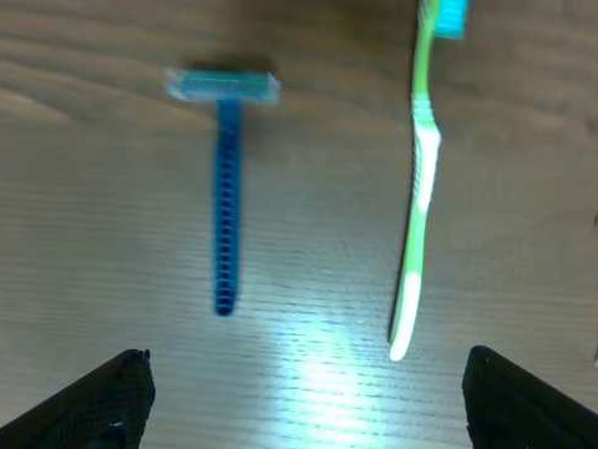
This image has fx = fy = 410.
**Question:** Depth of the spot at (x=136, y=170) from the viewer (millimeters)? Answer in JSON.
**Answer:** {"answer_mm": 193}

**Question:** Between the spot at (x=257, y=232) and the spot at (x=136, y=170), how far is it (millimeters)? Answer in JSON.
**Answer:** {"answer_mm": 65}

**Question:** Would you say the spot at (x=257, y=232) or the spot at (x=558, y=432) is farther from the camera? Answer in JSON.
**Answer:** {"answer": "spot at (x=257, y=232)"}

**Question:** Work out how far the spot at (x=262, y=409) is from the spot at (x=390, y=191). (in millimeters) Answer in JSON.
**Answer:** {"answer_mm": 139}

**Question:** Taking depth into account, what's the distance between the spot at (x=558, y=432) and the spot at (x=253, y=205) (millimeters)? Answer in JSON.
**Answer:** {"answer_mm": 155}

